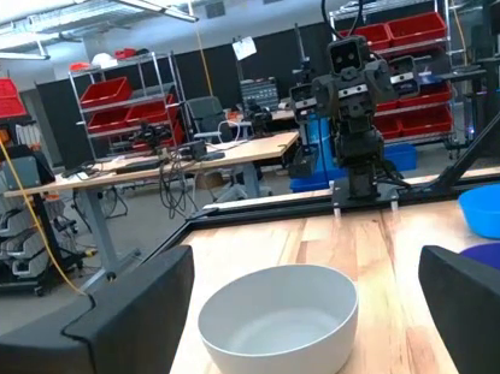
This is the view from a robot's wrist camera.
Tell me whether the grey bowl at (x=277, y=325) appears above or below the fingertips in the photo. Below.
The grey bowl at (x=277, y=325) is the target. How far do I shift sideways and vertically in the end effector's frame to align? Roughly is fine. 1 cm to the left, then 23 cm down.
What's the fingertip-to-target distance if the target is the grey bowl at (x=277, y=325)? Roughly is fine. 36 cm.
